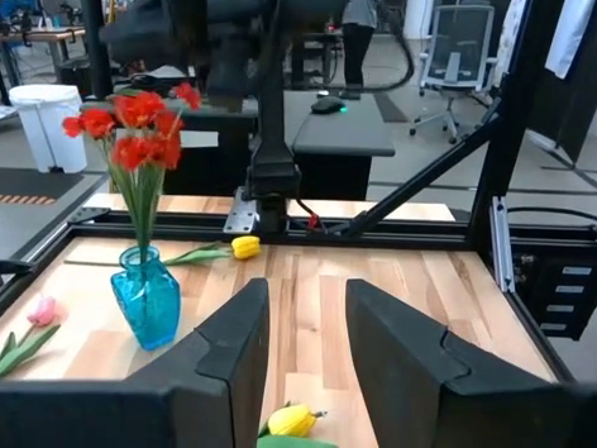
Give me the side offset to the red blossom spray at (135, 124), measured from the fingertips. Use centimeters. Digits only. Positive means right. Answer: -16.0
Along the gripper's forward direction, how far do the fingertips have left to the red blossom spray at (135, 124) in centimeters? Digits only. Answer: 35.9
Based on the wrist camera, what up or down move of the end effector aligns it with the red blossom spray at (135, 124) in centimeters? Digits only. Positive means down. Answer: -0.5
